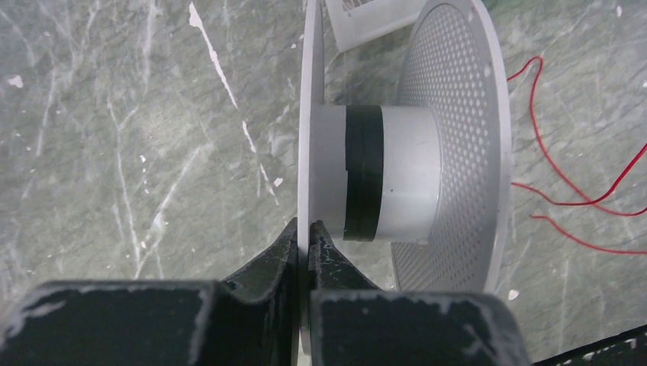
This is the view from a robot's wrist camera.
Q: what depth is the spot at (x=242, y=32) at
Round it.
A: 29 cm or so.
Q: What's the z-distance of the spot at (x=339, y=258) from the camera? Round it.
A: The camera is 10 cm from the spot at (x=339, y=258).
Q: The spot at (x=203, y=24) is how far from the spot at (x=98, y=126)? Round it.
A: approx 14 cm
Q: Can you estimate how far the spot at (x=242, y=32) is from the spot at (x=513, y=56)? Round it.
A: I'd say 24 cm.
Q: does the spot at (x=98, y=126) sit further than 60 cm away from the lens
A: no
Q: How far do you reckon the spot at (x=172, y=261) is from the spot at (x=188, y=31)? Round it.
A: Somewhere around 21 cm.
Q: Could you estimate how far the spot at (x=172, y=261) is from the camera? Round it.
A: Depth: 32 cm.
